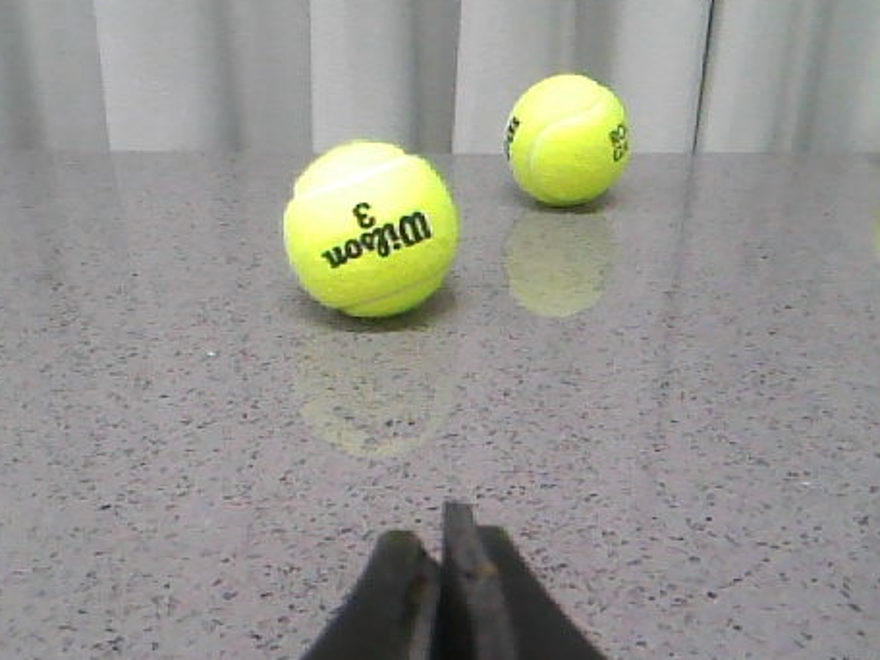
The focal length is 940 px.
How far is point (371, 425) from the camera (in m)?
0.315
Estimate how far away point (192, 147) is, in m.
0.662
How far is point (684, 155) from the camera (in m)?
0.652
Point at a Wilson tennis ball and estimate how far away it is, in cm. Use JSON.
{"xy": [369, 220], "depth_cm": 35.9}
